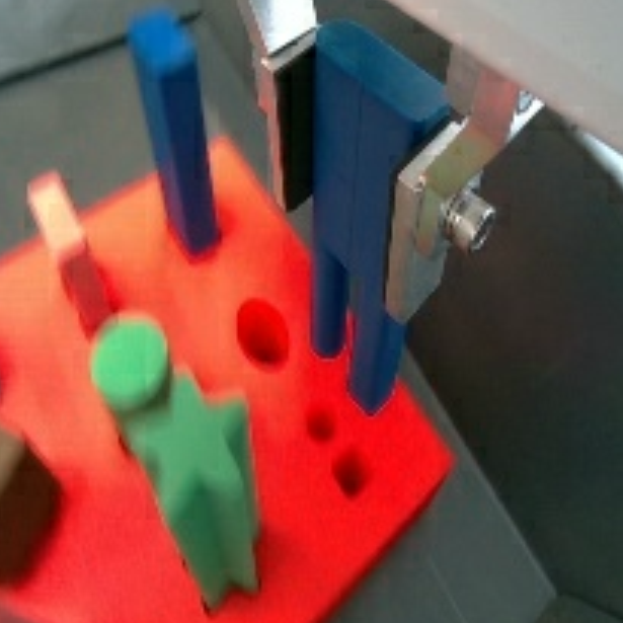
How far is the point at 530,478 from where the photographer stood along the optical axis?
0.875 ft

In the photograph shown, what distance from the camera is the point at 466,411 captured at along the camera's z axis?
297 mm

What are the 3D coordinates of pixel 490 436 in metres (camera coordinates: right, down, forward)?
(0.110, 0.057, 0.285)

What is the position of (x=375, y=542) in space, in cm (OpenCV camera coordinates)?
(3.1, 8.4, 22.7)

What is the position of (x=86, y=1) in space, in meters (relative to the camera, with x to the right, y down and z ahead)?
(-0.208, -0.216, 0.450)

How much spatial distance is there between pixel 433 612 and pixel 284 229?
19.3 cm

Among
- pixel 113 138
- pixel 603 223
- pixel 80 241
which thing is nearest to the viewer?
pixel 603 223

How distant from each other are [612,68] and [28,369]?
27.6cm

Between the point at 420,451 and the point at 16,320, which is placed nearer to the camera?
the point at 420,451

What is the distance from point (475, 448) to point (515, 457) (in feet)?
0.091

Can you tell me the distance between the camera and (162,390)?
0.680 feet

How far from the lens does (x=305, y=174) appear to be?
15.6 cm

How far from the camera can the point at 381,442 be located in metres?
0.249

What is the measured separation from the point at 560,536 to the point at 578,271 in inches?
4.49

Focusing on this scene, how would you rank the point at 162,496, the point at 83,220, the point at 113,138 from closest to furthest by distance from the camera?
the point at 162,496 < the point at 83,220 < the point at 113,138

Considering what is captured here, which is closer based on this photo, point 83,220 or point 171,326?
point 171,326

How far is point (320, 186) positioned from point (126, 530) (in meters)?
0.156

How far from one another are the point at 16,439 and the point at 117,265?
116 mm

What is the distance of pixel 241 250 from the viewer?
0.978 ft

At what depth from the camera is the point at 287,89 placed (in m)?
0.136

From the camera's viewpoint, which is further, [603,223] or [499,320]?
[499,320]

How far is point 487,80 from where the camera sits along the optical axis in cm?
9.2

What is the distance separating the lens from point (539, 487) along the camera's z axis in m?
0.262
